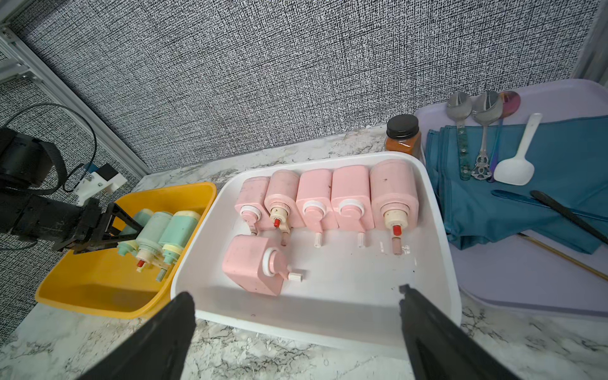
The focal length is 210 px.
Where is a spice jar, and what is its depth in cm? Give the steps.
Pixel: (404, 133)
Edge pixels: (403, 114), (403, 152)
Size in the image = 152 - 114 = 38 px
Actual size: about 5.5 cm
Distance from the camera = focal length * actual size / size in the image = 210 * 5.5 / 38 = 30.4 cm
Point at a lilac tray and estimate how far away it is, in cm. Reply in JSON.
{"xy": [511, 275], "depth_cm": 24.1}
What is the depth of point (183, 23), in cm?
48.6
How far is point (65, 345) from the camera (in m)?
0.41
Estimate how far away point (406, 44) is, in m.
0.43
